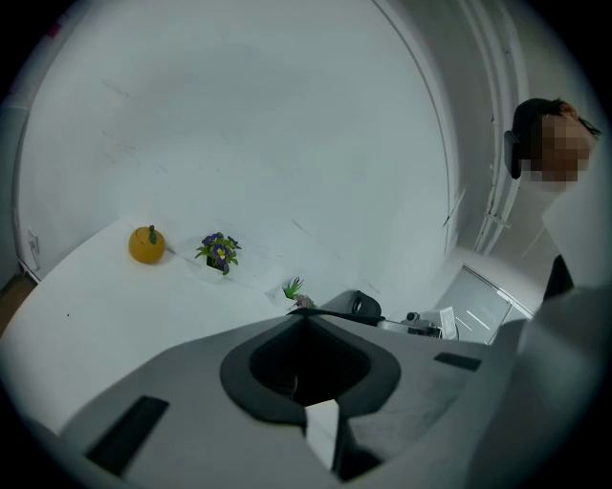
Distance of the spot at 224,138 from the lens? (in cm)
Somewhere near 29.8 centimeters.
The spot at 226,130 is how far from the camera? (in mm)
289 millimeters or so.
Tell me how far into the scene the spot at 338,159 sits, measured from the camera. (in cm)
Looks like 44.7 centimeters.
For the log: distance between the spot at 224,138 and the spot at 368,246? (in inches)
I get 29.4 inches.
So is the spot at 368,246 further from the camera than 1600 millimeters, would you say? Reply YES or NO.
NO.
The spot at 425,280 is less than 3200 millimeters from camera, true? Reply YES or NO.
YES.
